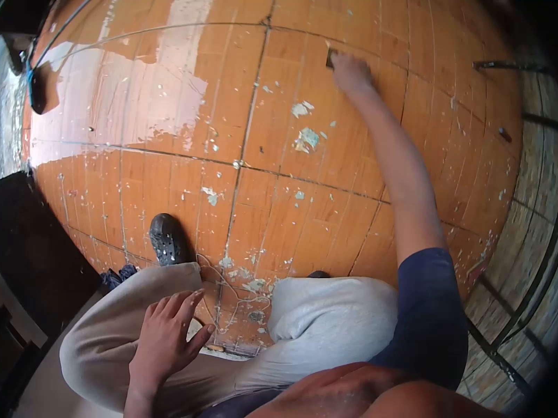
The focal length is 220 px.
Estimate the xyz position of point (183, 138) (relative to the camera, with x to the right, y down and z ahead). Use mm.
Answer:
(-253, -193, 520)

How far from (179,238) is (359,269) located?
57.4 centimetres

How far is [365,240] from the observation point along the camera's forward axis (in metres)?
0.62

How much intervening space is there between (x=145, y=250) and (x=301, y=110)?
0.68m

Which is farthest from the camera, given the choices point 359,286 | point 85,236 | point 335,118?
point 85,236

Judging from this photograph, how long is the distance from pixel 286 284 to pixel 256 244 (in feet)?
0.49

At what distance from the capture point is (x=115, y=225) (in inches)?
24.20

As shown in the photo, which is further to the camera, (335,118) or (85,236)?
(85,236)

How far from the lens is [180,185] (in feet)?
1.84

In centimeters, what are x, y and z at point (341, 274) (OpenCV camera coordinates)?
(20.6, 21.0, 65.9)

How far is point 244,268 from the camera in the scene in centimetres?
65.2

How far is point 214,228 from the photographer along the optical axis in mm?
604

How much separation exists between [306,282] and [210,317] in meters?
0.48

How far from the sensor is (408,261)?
0.24 m

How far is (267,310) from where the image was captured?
0.71m

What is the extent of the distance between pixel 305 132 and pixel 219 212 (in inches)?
12.58

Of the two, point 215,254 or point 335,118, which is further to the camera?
point 215,254

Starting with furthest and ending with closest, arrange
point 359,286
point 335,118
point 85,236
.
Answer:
point 85,236 → point 335,118 → point 359,286

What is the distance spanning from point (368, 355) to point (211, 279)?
572 millimetres

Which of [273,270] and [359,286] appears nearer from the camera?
[359,286]

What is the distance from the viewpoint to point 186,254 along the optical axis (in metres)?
0.59

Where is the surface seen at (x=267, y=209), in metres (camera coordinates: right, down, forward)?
(-0.030, 0.000, 0.584)

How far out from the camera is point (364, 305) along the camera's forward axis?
0.821 ft
